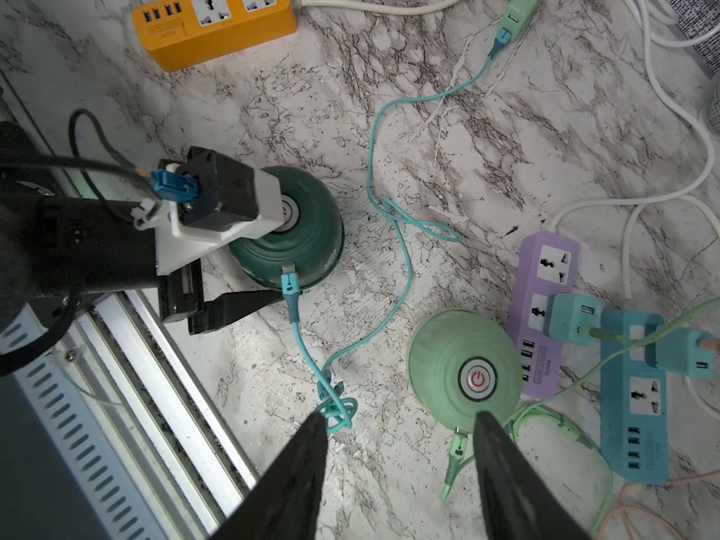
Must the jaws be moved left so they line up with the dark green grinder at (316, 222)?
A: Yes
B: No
A: Yes
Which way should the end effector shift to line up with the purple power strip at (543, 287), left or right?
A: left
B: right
B: right
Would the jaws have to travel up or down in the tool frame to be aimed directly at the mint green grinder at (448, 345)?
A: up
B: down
B: down
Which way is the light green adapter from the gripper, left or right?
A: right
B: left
A: right
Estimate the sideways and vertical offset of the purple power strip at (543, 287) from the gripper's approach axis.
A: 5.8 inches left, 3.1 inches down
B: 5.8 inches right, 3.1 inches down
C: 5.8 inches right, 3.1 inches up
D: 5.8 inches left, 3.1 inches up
B: 5.8 inches right, 3.1 inches down
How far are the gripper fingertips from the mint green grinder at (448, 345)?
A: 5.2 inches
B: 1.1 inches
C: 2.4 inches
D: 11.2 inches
A: 5.2 inches
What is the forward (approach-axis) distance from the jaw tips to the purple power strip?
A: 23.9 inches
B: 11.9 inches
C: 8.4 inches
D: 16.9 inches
C: 8.4 inches
